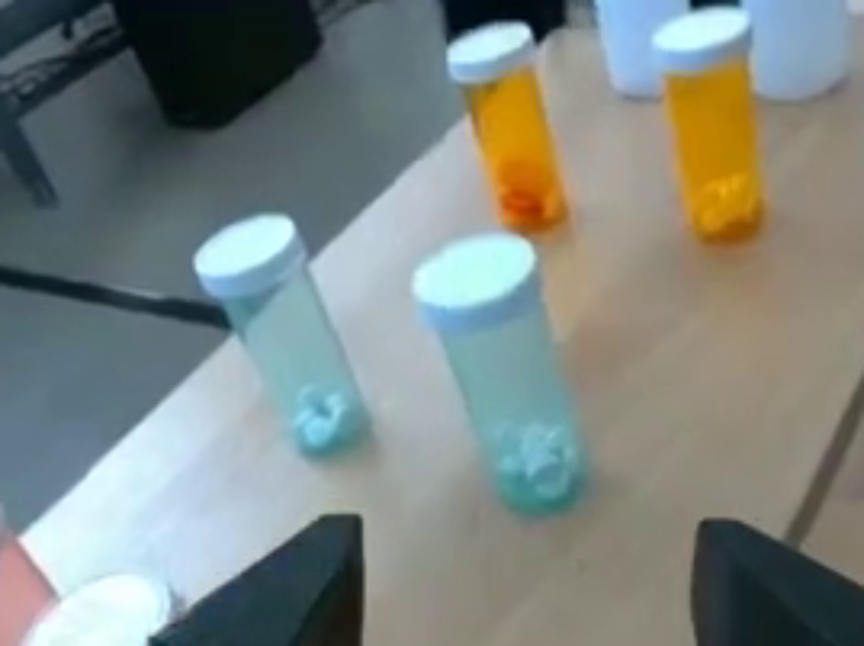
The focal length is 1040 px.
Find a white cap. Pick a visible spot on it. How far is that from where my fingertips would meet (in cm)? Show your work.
Where the fingertips would meet: at (549, 570), depth ≈ 11.0 cm
White cap: at (480, 278), depth ≈ 21.1 cm
Ahead = object depth - fingertip depth = 21.1 - 11.0 = 10.1 cm
Right of the fingertips ≈ -0.5 cm
Down from the fingertips ≈ -4.1 cm
Distance = √(ahead² + right² + down²) = √(10.1² + (-0.5)² + (-4.1)²) = 10.9 cm
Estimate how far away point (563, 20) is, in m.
0.47
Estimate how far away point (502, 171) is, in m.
0.33
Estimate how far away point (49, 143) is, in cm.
374.9
